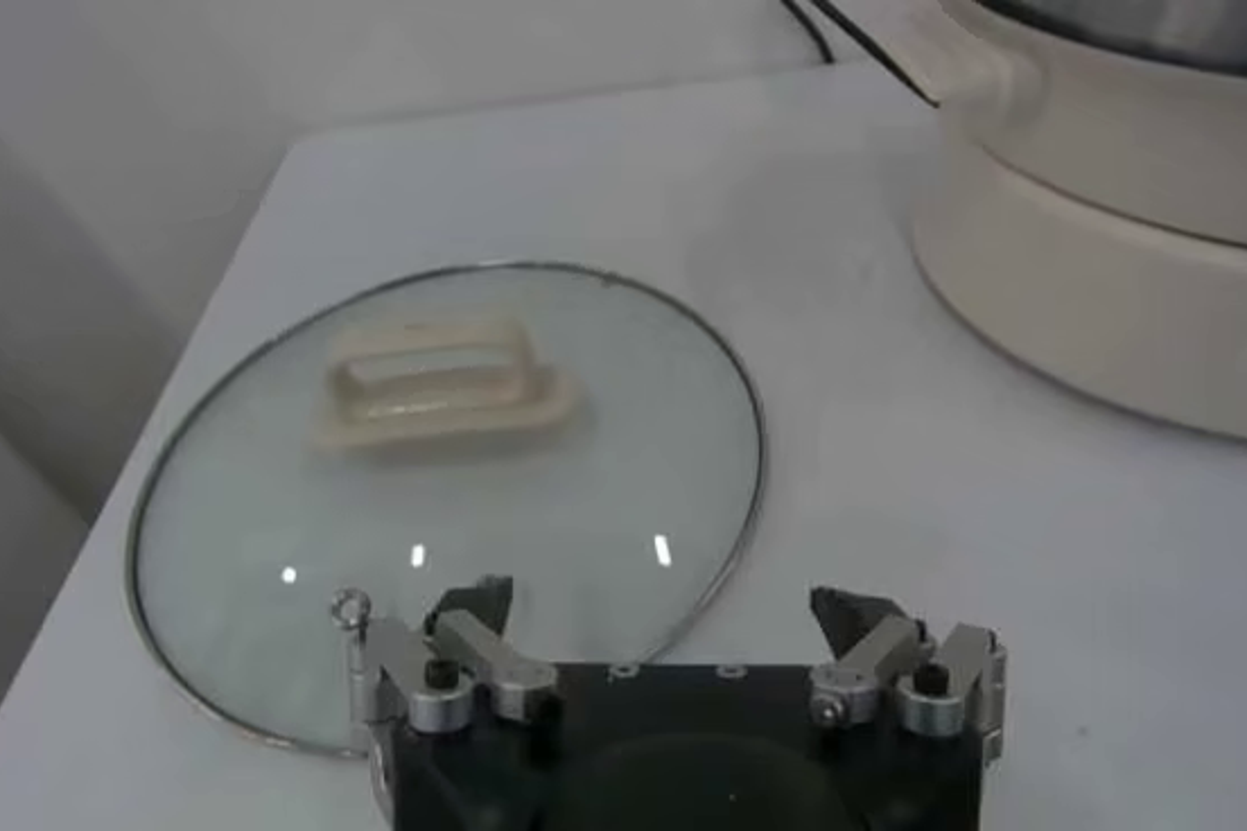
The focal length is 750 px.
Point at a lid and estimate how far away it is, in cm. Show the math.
Pixel: (498, 423)
Edge pixels: (129, 593), (756, 395)
Apparent size = √((756 − 129)² + (593 − 395)²) = 658 px
Actual size ≈ 28.2 cm
Distance = focal length × actual size / apparent size = 750 × 28.2 / 658 = 32.1 cm
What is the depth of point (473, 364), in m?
0.32
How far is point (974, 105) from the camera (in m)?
0.29
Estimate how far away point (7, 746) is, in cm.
26.7
